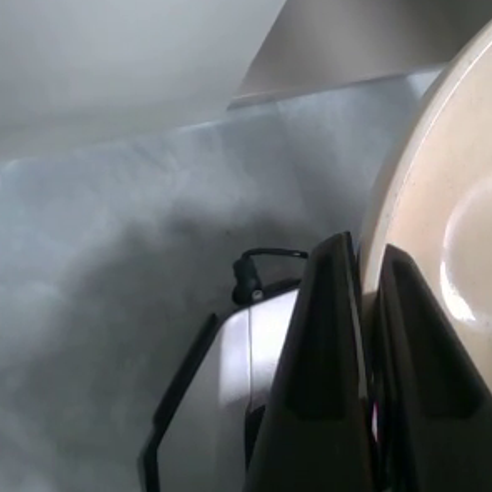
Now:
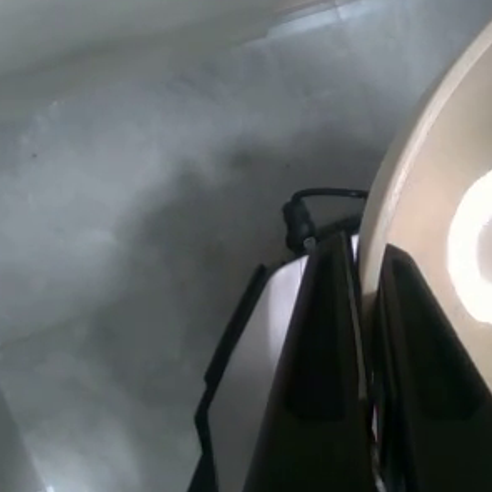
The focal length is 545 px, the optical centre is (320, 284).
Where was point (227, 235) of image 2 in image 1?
[169, 294]
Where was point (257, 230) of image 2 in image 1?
[197, 291]
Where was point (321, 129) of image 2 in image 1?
[259, 202]
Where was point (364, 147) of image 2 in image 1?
[298, 219]
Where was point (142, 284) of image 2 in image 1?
[82, 337]
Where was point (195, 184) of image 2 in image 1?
[141, 244]
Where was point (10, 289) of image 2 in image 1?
out of view
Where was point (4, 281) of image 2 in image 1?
out of view
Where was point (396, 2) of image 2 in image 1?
[326, 101]
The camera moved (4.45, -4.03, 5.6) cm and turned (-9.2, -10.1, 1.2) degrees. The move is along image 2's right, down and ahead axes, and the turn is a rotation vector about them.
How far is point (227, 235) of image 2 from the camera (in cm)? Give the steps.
Same point in image 1: (169, 294)
Lens distortion: small
With the camera's turn undone = (169, 294) rotated by (9.2, 10.1, -1.2) degrees = (267, 209)
Shift in x = 267 − 227 = 40 px
Pixels from centre = 267 − 320 = -53 px
Depth = (focal length × move right − pixels from centre × move ahead) / shift = (545 × 4.45 − (-53) × 5.6) / 40 = (2425.25 − (-296.8)) / 40 = 2722.05 / 40 = 68.1 cm
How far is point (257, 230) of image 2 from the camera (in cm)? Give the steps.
Same point in image 1: (197, 291)
Lens distortion: small
With the camera's turn undone = (197, 291) rotated by (9.2, 10.1, -1.2) degrees = (294, 205)
Shift in x = 294 − 257 = 37 px
Pixels from centre = 294 − 320 = -26 px
Depth = (focal length × move right − pixels from centre × move ahead) / shift = (545 × 4.45 − (-26) × 5.6) / 37 = (2425.25 − (-145.6)) / 37 = 2570.85 / 37 = 69.5 cm
